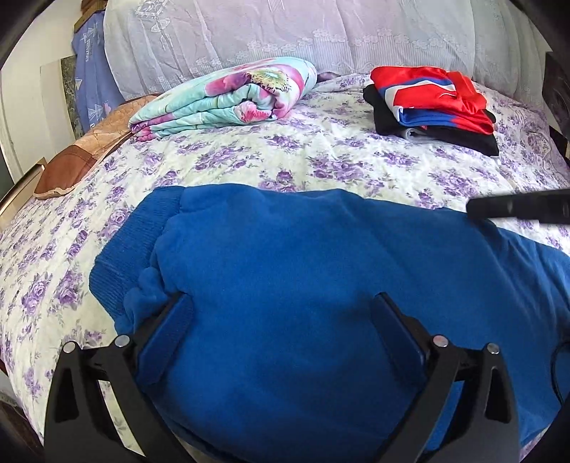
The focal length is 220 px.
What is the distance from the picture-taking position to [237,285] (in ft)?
0.323

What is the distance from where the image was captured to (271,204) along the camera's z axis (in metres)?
0.126

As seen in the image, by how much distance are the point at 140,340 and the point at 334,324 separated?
86 millimetres

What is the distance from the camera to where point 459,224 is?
0.442 ft

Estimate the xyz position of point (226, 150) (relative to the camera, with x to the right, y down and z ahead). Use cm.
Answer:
(-7.6, -11.5, 27.8)

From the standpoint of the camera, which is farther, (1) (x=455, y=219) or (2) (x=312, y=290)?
(1) (x=455, y=219)

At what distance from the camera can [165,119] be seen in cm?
41.5

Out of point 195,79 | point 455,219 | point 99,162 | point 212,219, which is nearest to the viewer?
point 212,219

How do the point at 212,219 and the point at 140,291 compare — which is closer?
the point at 140,291

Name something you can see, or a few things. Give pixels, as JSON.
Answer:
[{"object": "blue cloth", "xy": [89, 71]}]

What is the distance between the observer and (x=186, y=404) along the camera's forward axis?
6.7 centimetres

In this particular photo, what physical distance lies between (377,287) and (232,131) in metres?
0.346

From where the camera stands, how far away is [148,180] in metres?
0.258

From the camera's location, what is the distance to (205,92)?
14.14 inches

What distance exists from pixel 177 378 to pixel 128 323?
0.036 meters

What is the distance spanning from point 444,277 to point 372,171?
6.32 inches

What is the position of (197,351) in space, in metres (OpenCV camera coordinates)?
(-0.039, 0.054, 0.085)

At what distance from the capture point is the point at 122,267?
0.296 feet
